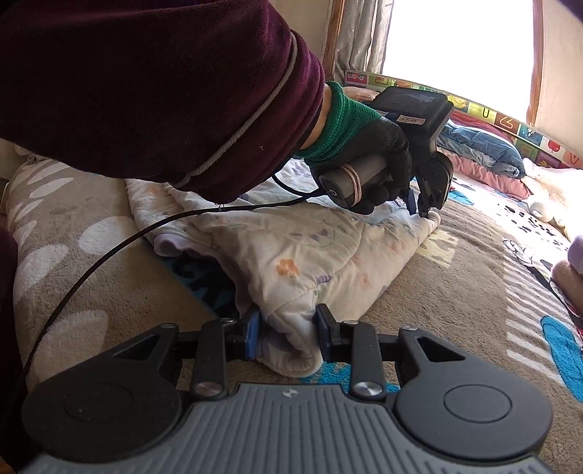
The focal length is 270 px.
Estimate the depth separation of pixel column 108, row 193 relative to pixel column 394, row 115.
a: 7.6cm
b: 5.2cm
b: 5.2cm
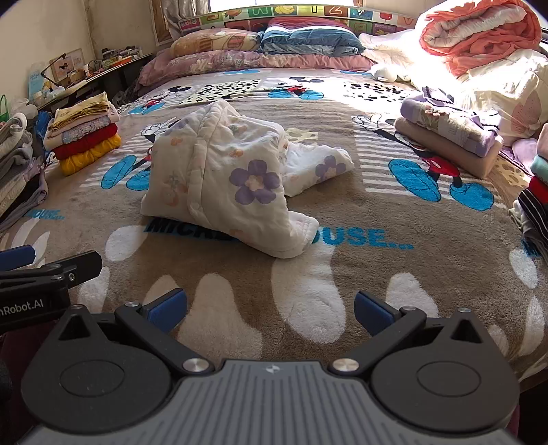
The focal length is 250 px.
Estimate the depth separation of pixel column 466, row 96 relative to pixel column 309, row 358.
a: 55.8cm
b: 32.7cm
b: 32.7cm
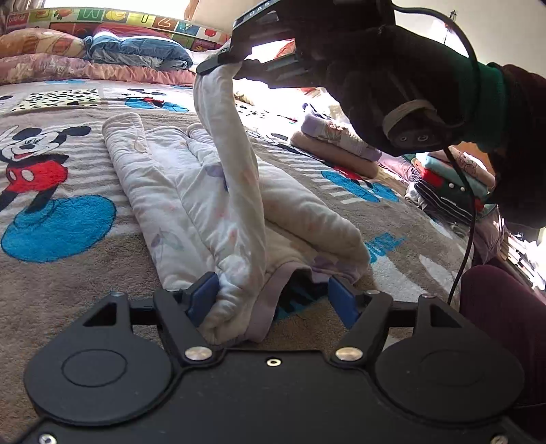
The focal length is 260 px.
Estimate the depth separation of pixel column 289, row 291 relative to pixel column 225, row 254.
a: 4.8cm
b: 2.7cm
b: 2.7cm
